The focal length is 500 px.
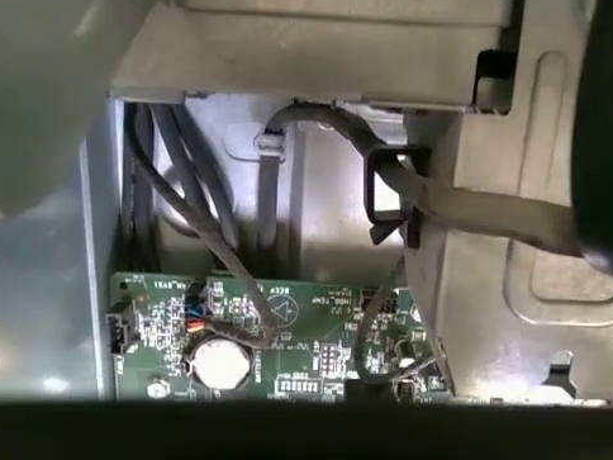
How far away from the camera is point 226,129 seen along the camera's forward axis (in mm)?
179

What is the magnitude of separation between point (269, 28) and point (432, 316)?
0.186 ft

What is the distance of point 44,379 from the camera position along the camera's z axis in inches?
7.11

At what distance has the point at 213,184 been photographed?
180 millimetres

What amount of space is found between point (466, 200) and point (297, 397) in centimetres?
12.8

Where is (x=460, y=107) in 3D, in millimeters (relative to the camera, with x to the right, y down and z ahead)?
(25, -20, 82)

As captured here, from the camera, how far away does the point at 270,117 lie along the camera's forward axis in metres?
0.175

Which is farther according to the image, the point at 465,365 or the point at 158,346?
the point at 158,346

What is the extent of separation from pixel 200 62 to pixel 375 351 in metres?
0.128

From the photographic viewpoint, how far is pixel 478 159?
8.1 centimetres

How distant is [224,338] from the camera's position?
17.4 cm

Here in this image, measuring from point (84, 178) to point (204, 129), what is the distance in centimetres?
4.3

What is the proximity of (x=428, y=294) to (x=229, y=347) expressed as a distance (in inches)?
3.88

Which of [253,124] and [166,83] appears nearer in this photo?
[166,83]

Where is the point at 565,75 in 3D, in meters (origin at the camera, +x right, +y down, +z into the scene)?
(0.041, -0.025, 0.078)

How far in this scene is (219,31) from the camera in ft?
0.262

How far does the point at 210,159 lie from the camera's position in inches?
7.13

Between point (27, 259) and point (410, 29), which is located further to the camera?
point (27, 259)

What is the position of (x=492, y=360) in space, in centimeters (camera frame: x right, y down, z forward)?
(3.4, 2.4, 9.0)

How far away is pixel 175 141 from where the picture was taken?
0.575 feet
